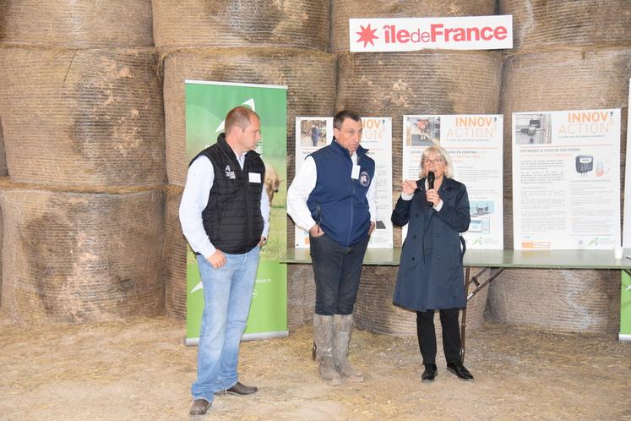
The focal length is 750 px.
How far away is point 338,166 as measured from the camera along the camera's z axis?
4.44 metres

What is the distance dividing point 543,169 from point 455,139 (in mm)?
660

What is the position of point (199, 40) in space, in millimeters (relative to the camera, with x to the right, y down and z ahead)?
(-857, -1260, 5578)

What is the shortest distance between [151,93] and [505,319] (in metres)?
3.31

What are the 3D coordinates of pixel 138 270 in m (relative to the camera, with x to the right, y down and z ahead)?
(-1.43, 0.49, 6.06)

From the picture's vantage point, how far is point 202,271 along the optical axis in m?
3.99

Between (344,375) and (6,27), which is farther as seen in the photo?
(6,27)

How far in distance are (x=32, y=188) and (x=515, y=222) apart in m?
3.69

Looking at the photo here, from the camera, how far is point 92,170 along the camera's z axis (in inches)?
229

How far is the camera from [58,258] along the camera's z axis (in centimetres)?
586

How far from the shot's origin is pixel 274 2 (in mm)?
5504

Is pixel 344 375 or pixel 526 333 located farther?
pixel 526 333

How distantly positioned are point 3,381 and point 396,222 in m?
2.60

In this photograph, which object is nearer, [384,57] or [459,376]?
[459,376]

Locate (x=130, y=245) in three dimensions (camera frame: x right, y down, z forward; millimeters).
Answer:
(-1475, 280, 6008)

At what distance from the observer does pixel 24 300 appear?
19.6 ft

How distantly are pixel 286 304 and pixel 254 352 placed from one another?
0.54 meters

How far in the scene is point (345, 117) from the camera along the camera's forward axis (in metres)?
4.41

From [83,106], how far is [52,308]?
1598mm

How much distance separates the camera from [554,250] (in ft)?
17.4

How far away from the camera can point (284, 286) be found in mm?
5492
